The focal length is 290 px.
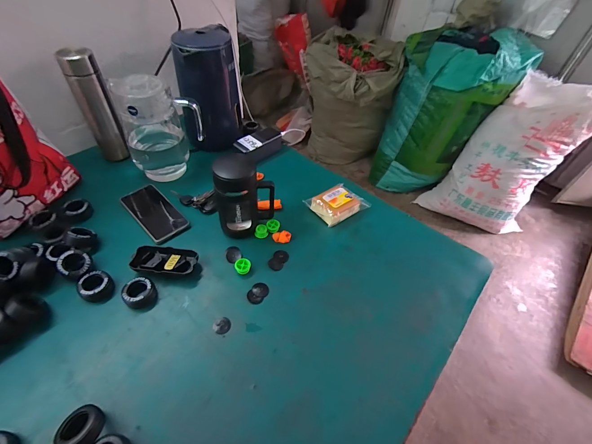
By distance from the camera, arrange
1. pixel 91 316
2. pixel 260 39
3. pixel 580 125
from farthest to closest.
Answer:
pixel 260 39 > pixel 580 125 > pixel 91 316

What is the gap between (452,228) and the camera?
160.9cm

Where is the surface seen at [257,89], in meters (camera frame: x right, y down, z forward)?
(-0.276, -0.954, 2.109)

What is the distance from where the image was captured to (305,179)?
28.34 inches

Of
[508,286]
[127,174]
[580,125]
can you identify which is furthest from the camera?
[508,286]

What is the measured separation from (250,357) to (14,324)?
357mm

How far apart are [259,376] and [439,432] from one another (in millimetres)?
895

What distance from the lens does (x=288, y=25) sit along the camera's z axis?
1996 millimetres

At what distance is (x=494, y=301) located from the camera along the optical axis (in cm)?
128.9

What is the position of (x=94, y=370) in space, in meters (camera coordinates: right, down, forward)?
(-0.288, 0.213, 0.419)

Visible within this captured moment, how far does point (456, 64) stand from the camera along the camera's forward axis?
1.352m

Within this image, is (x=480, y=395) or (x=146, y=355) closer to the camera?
(x=146, y=355)

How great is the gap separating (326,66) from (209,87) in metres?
1.072

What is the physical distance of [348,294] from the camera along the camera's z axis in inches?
20.70

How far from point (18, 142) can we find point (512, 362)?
5.436 ft

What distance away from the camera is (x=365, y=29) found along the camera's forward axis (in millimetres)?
2013

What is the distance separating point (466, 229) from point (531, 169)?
0.413 meters

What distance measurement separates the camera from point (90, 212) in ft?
2.058

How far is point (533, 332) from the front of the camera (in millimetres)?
1271

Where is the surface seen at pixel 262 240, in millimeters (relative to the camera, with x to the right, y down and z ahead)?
(-69, 38, 599)

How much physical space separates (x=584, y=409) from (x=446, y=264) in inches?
42.49

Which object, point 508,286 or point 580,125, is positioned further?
point 508,286
